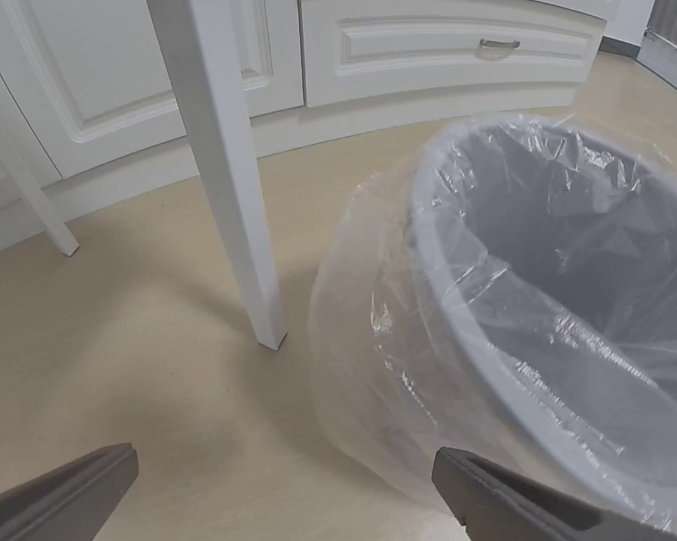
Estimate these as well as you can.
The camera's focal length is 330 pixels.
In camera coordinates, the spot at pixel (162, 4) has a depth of 10 cm.
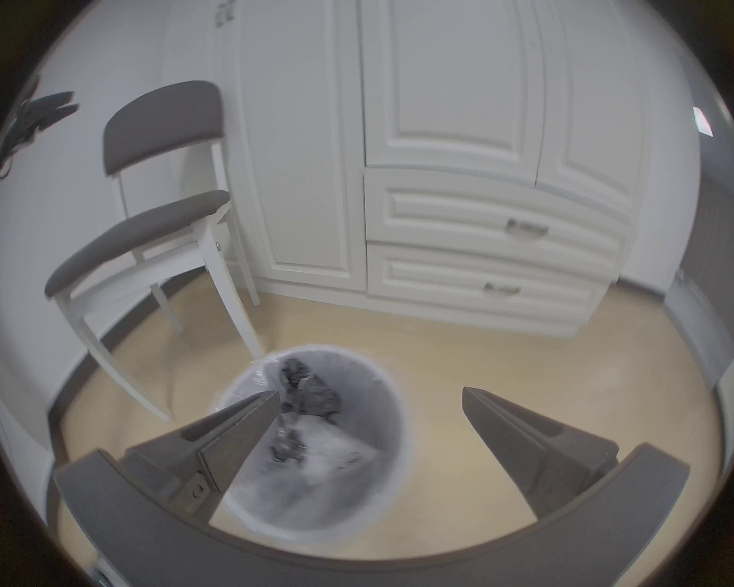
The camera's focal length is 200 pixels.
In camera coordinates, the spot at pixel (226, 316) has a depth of 67 cm.
